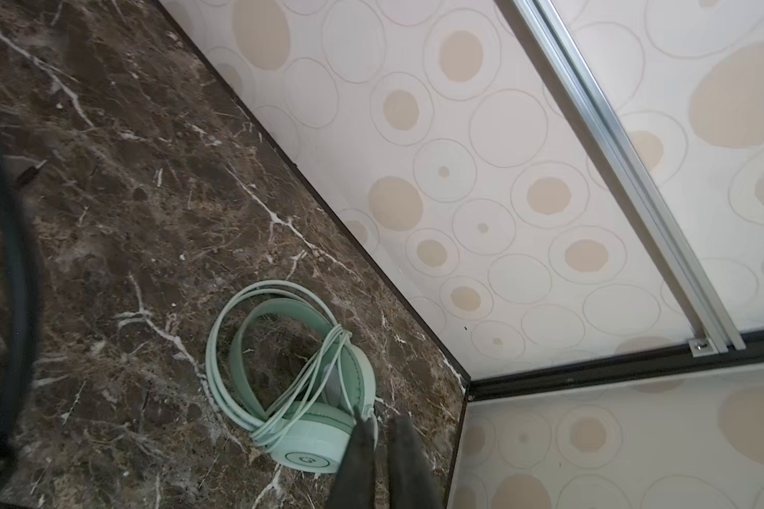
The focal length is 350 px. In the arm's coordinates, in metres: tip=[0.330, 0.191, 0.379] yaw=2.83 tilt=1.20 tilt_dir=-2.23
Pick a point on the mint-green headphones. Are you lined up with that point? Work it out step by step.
Mint-green headphones: pixel (305, 427)
Spot straight below the gripper: (109, 476)
Gap right in the image ≈ 0.148 m
Gap up in the image ≈ 0.042 m
Image right, in the arm's axes = (cos(yaw), sin(yaw)) = (cos(2.83), sin(2.83)) = (-0.952, 0.307)
Image up, in the arm's axes = (-sin(yaw), cos(yaw)) = (-0.307, -0.952)
Move = gap right * image right + gap up * image up = 0.148 * (-0.952, 0.307) + 0.042 * (-0.307, -0.952) = (-0.154, 0.005) m
Target = tip + move = (0.330, 0.191) + (-0.154, 0.005) = (0.176, 0.196) m
Distance to move = sqrt((-0.154)^2 + 0.005^2) = 0.154 m
Lined up (within 0.02 m)? 0.154 >= 0.02, so no
